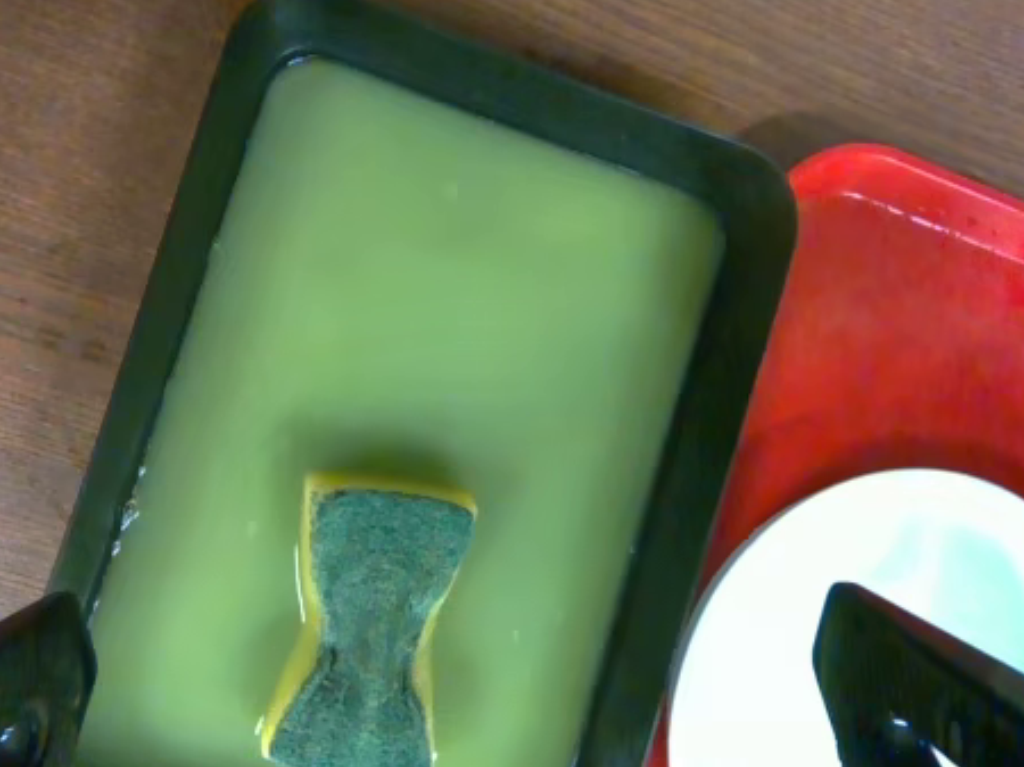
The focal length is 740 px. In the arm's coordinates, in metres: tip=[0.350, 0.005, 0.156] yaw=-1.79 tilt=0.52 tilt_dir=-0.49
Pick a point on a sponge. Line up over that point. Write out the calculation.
Sponge: at (383, 529)
Where the gripper would land: (389, 493)
Error right in the picture ≈ -0.002 m
Error up in the picture ≈ -0.012 m
Picture right, in the arm's axes = (cos(yaw), sin(yaw)) = (cos(-1.79), sin(-1.79)) = (-0.217, -0.976)
Picture up, in the arm's axes = (-sin(yaw), cos(yaw)) = (0.976, -0.217)
Move = error right * picture right + error up * picture up = -0.002 * (-0.217, -0.976) + (-0.012) * (0.976, -0.217) = (-0.011, 0.005) m
Target = tip + move = (0.350, 0.005) + (-0.011, 0.005) = (0.339, 0.010) m
Length of the move = sqrt((-0.011)^2 + 0.005^2) = 0.012 m
Lined up before moving (within 0.02 m)? 0.012 < 0.02, so yes
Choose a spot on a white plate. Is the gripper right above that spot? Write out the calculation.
White plate: at (920, 533)
Where the gripper would land: (389, 493)
Error right in the picture ≈ 0.210 m
Error up in the picture ≈ -0.023 m
Picture right, in the arm's axes = (cos(yaw), sin(yaw)) = (cos(-1.79), sin(-1.79)) = (-0.217, -0.976)
Picture up, in the arm's axes = (-sin(yaw), cos(yaw)) = (0.976, -0.217)
Move = error right * picture right + error up * picture up = 0.210 * (-0.217, -0.976) + (-0.023) * (0.976, -0.217) = (-0.068, -0.200) m
Target = tip + move = (0.350, 0.005) + (-0.068, -0.200) = (0.282, -0.195) m
Length of the move = sqrt((-0.068)^2 + (-0.200)^2) = 0.211 m
Lined up (within 0.02 m)? 0.211 >= 0.02, so no
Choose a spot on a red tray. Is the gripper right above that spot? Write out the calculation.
Red tray: at (975, 353)
Where the gripper would land: (389, 493)
Error right in the picture ≈ 0.238 m
Error up in the picture ≈ 0.049 m
Picture right, in the arm's axes = (cos(yaw), sin(yaw)) = (cos(-1.79), sin(-1.79)) = (-0.217, -0.976)
Picture up, in the arm's axes = (-sin(yaw), cos(yaw)) = (0.976, -0.217)
Move = error right * picture right + error up * picture up = 0.238 * (-0.217, -0.976) + 0.049 * (0.976, -0.217) = (-0.004, -0.243) m
Target = tip + move = (0.350, 0.005) + (-0.004, -0.243) = (0.346, -0.238) m
Length of the move = sqrt((-0.004)^2 + (-0.243)^2) = 0.243 m
Lined up (within 0.02 m)? 0.243 >= 0.02, so no
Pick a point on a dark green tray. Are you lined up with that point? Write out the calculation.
Dark green tray: at (308, 21)
Where the gripper would land: (389, 493)
Error right in the picture ≈ -0.028 m
Error up in the picture ≈ 0.147 m
Picture right, in the arm's axes = (cos(yaw), sin(yaw)) = (cos(-1.79), sin(-1.79)) = (-0.217, -0.976)
Picture up, in the arm's axes = (-sin(yaw), cos(yaw)) = (0.976, -0.217)
Move = error right * picture right + error up * picture up = -0.028 * (-0.217, -0.976) + 0.147 * (0.976, -0.217) = (0.150, -0.005) m
Target = tip + move = (0.350, 0.005) + (0.150, -0.005) = (0.500, 0.000) m
Length of the move = sqrt(0.150^2 + (-0.005)^2) = 0.150 m
Lined up (within 0.02 m)? 0.150 >= 0.02, so no
